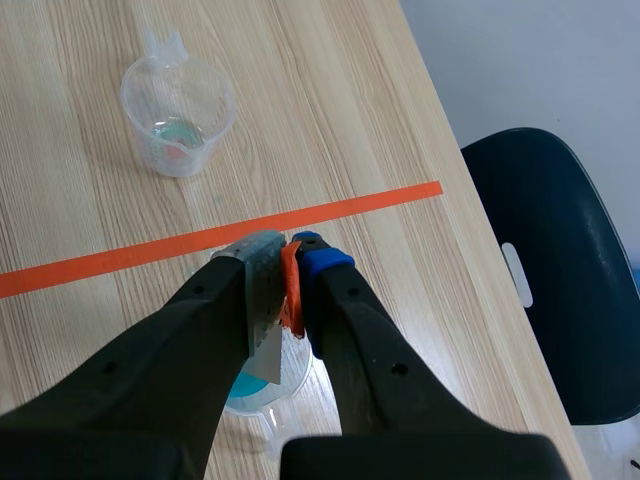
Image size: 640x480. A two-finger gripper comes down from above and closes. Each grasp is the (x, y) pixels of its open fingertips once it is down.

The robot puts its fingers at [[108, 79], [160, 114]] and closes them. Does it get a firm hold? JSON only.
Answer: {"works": true}

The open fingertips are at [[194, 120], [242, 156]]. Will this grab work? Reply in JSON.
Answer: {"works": true}

